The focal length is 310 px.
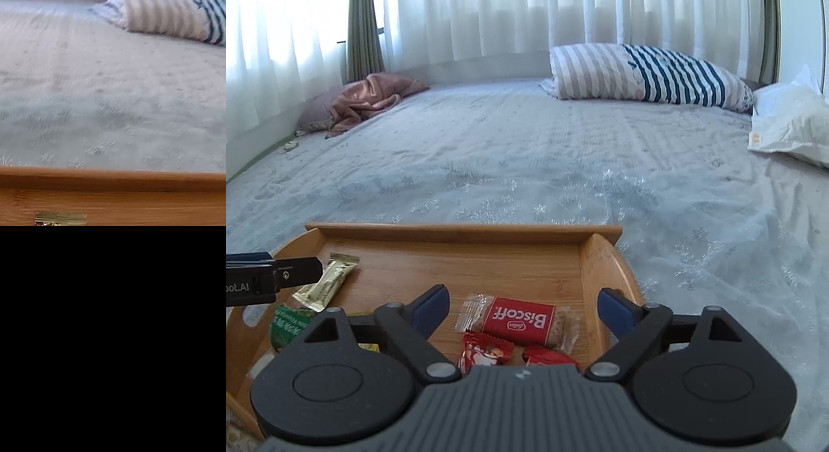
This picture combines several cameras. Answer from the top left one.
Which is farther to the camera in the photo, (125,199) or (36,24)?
(36,24)

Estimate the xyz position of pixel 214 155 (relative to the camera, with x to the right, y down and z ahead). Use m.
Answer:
(0.127, 0.049, 0.372)

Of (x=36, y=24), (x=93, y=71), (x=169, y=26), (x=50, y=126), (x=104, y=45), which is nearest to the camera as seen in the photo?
(x=50, y=126)

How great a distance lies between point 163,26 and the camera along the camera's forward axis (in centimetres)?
99.9

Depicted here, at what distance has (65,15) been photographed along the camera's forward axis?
104.3 cm

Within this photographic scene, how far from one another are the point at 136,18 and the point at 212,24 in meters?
0.30

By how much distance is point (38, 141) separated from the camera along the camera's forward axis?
1.058ft

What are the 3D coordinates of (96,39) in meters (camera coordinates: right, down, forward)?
(-0.041, -0.193, 0.796)

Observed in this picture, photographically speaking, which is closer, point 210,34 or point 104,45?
point 104,45

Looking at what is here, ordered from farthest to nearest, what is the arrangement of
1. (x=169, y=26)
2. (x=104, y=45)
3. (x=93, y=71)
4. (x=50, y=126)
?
(x=169, y=26), (x=104, y=45), (x=93, y=71), (x=50, y=126)

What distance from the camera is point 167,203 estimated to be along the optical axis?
0.894 ft

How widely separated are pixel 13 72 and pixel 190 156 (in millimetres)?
323

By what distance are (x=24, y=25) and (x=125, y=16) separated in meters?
0.33

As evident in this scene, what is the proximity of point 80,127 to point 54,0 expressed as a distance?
1.10 metres

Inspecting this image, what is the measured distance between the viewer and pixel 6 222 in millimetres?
218

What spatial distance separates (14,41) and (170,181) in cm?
53.9

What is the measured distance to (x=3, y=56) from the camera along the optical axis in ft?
1.89

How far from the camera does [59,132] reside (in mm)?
341

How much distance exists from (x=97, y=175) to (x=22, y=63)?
0.36 m

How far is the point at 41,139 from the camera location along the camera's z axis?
0.33 metres

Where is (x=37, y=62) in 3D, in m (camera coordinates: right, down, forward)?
(-0.140, -0.098, 0.571)

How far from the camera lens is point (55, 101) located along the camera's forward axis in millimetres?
376

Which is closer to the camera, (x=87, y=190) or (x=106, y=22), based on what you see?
(x=87, y=190)
